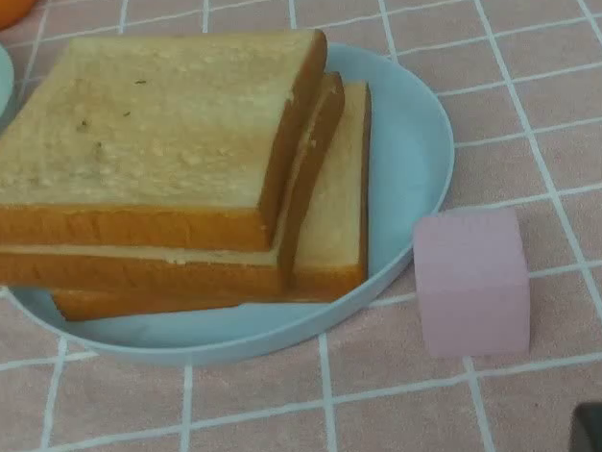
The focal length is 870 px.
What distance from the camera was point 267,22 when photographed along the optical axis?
0.479 metres

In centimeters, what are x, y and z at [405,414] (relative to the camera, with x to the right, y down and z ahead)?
(3.4, 6.1, 27.7)

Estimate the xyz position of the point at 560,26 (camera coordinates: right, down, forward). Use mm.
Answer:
(126, -97, 423)

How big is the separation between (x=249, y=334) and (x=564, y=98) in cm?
17.8

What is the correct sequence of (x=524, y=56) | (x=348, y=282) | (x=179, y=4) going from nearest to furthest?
(x=348, y=282) < (x=524, y=56) < (x=179, y=4)

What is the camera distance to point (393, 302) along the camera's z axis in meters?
0.313

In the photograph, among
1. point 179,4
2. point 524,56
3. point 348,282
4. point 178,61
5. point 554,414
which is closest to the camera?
point 554,414

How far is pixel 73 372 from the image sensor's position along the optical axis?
319mm

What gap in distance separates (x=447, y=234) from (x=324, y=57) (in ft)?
0.337

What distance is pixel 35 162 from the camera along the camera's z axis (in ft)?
1.001

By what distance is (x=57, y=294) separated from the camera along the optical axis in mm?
323

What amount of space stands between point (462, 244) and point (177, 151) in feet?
0.329

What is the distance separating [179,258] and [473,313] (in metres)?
0.098

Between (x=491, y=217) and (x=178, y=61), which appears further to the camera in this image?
(x=178, y=61)

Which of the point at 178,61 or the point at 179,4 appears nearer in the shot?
the point at 178,61

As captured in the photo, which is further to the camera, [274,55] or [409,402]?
[274,55]

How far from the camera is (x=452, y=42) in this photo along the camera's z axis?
430 millimetres

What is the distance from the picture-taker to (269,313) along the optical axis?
12.57 inches

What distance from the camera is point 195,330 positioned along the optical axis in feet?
1.051

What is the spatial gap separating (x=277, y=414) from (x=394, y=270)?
0.065 meters

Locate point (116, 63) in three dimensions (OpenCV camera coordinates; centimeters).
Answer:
(-7.1, -6.3, 34.6)

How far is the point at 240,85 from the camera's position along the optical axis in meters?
0.319

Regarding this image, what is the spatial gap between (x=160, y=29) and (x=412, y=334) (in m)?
0.270
